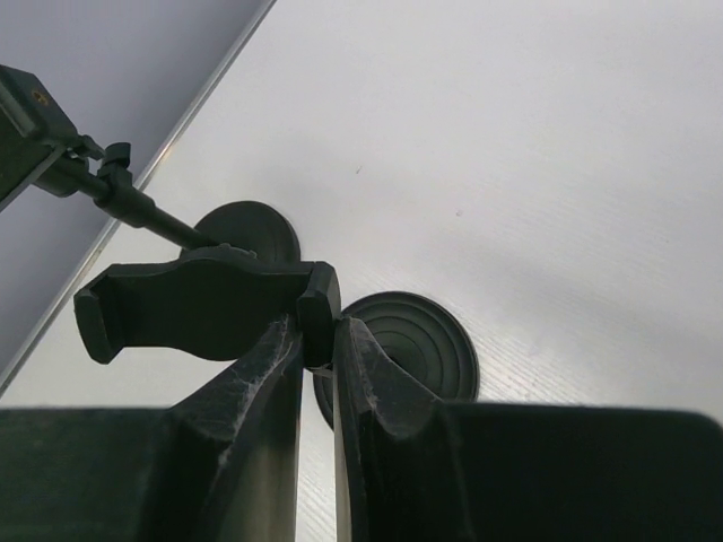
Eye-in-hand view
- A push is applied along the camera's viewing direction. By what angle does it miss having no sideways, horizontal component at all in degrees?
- Approximately 25 degrees
